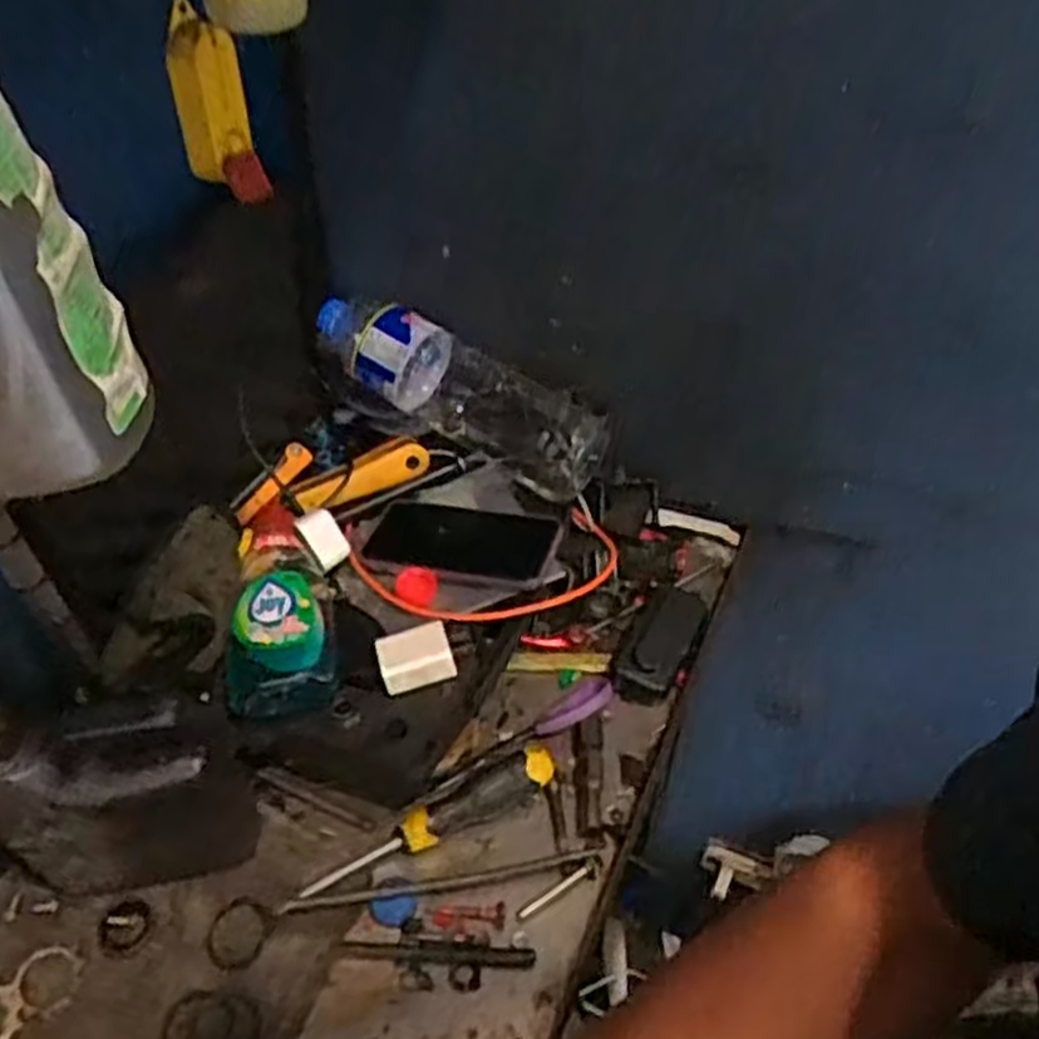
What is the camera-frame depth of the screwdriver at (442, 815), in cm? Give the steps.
Edge pixels: (298, 893), (556, 773)
Actual size parallel to the image plane ≈ 19.3 cm
Apparent size = sqrt((556 - 298)^2 + (893 - 773)^2) = 285 px
Focal length ≈ 950 px
Distance from the camera = focal length * actual size / apparent size = 950 * 19.3 / 285 = 64.3 cm
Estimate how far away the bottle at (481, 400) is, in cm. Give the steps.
Edge pixels: (316, 318), (601, 469)
Actual size parallel to the image plane ≈ 27.4 cm
Apparent size = sqrt((601 - 316)^2 + (469 - 318)^2) = 323 px
Distance from the camera = focal length * actual size / apparent size = 950 * 27.4 / 323 = 80.6 cm
